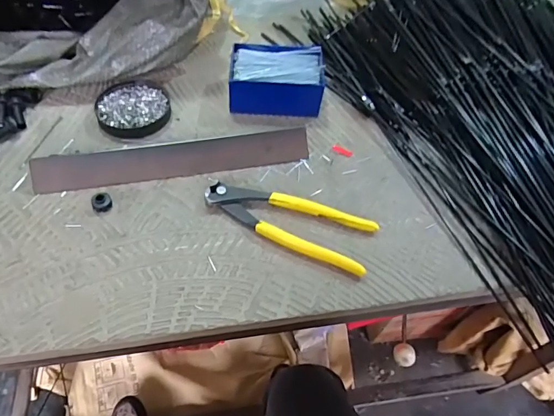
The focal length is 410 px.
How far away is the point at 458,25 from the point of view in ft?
1.748

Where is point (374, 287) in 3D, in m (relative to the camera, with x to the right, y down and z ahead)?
(0.086, 0.070, 0.369)

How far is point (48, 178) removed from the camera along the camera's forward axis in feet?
1.313

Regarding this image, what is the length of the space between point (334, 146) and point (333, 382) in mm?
306

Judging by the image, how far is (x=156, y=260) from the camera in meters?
0.365

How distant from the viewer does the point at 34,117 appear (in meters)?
0.465

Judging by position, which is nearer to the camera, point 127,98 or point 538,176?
point 538,176

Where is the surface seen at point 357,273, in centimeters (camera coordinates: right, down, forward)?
(7.0, 5.8, 36.9)

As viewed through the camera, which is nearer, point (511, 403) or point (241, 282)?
point (241, 282)

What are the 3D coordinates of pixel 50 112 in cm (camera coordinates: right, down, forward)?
(-27.0, -11.4, 47.5)

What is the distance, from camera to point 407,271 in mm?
383

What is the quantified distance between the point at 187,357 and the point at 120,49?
73.8 cm

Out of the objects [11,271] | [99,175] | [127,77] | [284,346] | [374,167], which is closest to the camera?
[11,271]

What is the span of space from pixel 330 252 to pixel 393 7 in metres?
0.401

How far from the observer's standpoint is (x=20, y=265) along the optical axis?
352 mm

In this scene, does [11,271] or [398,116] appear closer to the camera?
[11,271]

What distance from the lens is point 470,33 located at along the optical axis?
1.714 ft

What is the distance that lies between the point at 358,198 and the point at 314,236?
69 mm

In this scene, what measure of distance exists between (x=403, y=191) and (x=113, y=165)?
11.94 inches

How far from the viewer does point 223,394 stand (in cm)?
95.8

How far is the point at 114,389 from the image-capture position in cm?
92.7

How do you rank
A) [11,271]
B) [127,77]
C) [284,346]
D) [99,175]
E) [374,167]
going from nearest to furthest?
[11,271] < [99,175] < [374,167] < [127,77] < [284,346]

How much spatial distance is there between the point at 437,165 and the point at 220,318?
0.287 metres
